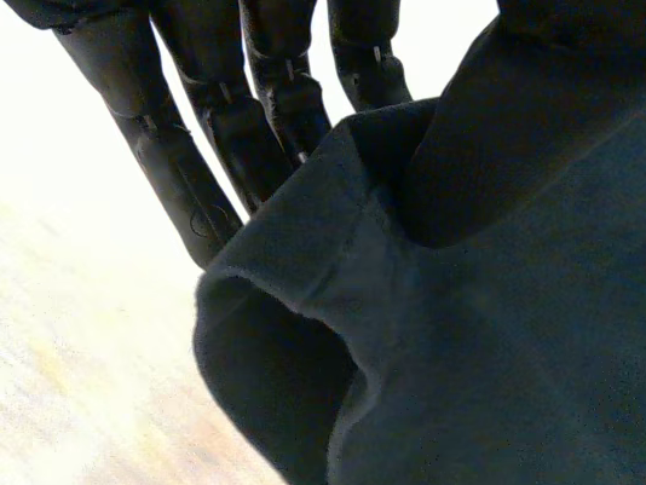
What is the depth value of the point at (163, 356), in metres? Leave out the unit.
0.54
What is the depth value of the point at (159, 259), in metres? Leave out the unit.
0.59
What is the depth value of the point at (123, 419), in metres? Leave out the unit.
0.51
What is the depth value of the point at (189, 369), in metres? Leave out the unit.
0.53
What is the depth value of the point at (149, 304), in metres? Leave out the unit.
0.56
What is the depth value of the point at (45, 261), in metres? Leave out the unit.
0.59
